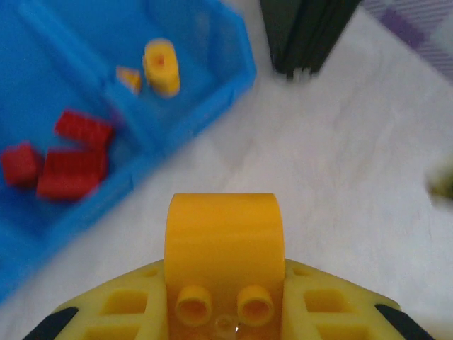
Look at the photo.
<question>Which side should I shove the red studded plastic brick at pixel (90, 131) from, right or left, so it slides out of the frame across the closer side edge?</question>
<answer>right</answer>
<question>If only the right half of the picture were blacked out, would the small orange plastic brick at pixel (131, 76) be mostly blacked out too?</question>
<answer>no</answer>
